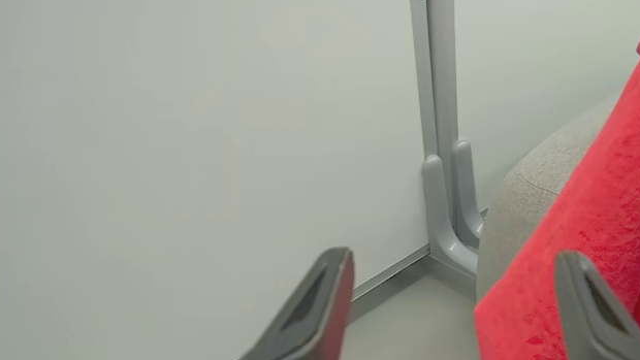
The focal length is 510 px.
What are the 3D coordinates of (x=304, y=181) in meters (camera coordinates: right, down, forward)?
(-0.017, 0.002, 0.629)

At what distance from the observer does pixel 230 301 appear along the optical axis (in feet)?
2.03

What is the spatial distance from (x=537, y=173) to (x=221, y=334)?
410 millimetres

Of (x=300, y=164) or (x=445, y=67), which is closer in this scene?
(x=300, y=164)

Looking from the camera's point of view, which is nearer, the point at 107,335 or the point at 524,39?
the point at 107,335

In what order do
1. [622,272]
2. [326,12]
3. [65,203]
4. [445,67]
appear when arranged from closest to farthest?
[622,272] → [65,203] → [326,12] → [445,67]

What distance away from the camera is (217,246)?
0.59m

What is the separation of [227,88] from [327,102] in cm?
12.1

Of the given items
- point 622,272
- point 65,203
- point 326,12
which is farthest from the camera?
point 326,12

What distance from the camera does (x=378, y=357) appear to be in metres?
0.68

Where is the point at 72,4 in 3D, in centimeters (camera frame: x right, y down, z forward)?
(-18.9, -13.6, 45.8)

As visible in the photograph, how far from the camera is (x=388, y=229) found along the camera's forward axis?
0.73 m

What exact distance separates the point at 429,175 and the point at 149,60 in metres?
0.40

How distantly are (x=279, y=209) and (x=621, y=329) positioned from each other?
1.814ft

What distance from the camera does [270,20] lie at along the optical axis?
55.3 centimetres

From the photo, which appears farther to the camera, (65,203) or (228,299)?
(228,299)

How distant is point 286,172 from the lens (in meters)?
0.61

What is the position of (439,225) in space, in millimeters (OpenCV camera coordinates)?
(182, 68, 763)

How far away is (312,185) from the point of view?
637mm

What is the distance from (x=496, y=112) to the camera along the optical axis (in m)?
0.79

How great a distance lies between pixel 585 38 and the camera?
2.829 feet

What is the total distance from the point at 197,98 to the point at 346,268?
45.4cm

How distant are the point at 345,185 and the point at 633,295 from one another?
519 mm
